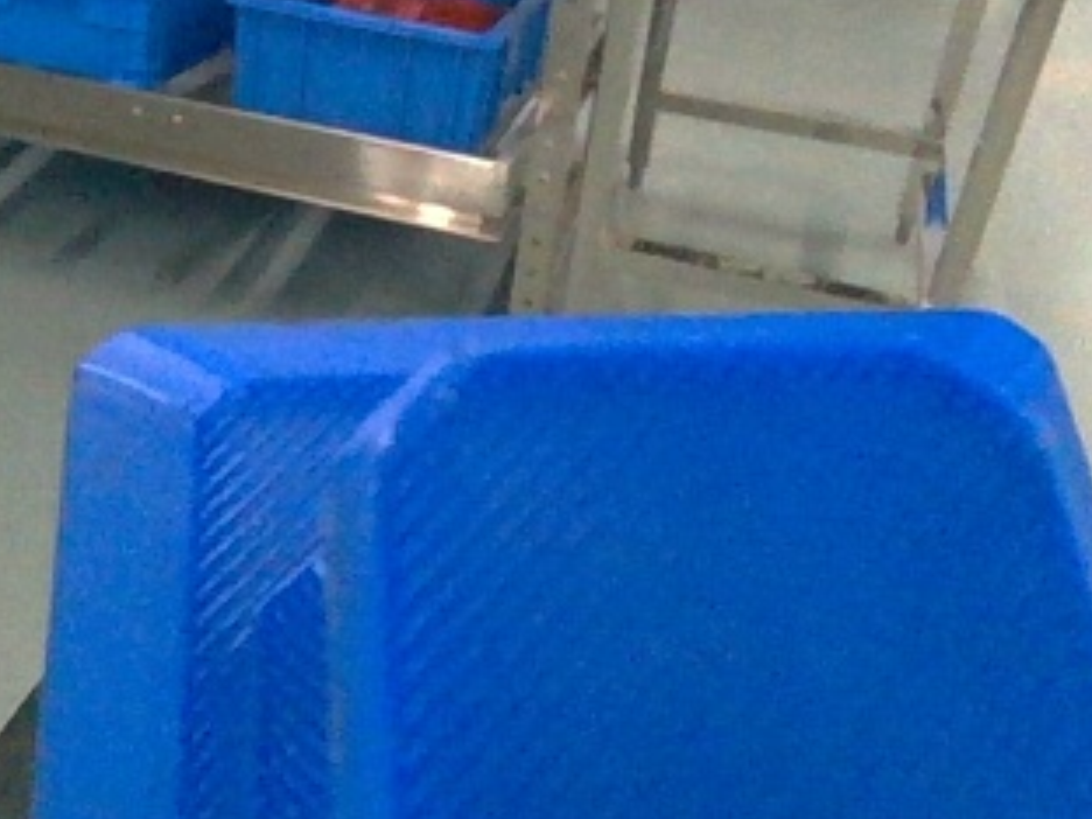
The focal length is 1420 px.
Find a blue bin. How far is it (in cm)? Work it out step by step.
Position in the image: (362, 71)
Edges: (237, 5), (532, 64)
Span in pixels = √((532 − 237)² + (64 − 5)²) = 301 px
Actual span ≈ 39.5 cm
Depth = focal length × actual span / span in pixels = 1420 × 39.5 / 301 = 186.3 cm
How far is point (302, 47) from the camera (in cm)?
181.7
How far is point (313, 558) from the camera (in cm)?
6.8
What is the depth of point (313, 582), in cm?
6.8
